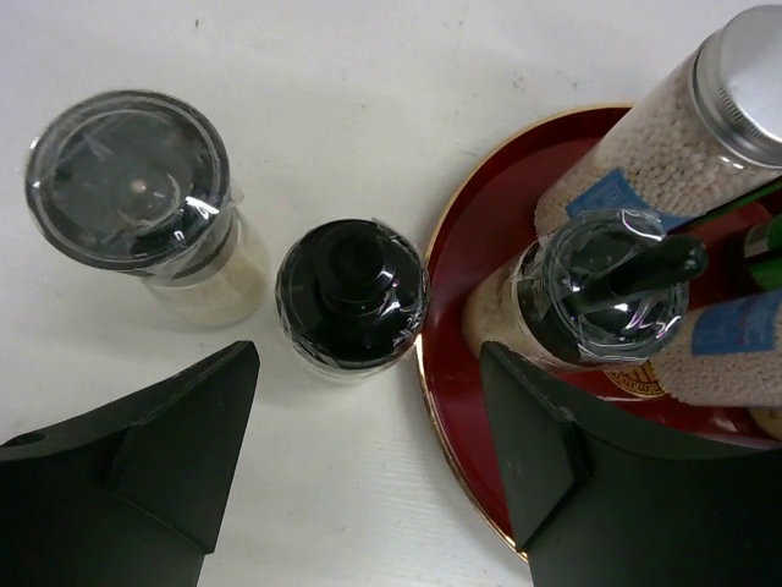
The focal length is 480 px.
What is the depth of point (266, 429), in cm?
26.4
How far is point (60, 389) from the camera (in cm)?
25.7
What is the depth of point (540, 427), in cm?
9.3
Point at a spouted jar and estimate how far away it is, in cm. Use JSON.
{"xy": [605, 294], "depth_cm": 18.0}
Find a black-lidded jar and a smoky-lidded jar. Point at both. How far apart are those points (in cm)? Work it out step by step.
Black-lidded jar: at (351, 294), depth ~ 14.2 cm
Smoky-lidded jar: at (128, 177), depth ~ 14.9 cm
Offset in the image plane ~ 8.0 cm
Depth offset = 14.9 - 14.2 = 0.7 cm
Total distance = sqrt(offset in the image plane**2 + depth offset**2) = sqrt(8.0**2 + 0.7**2) = 8.0 cm
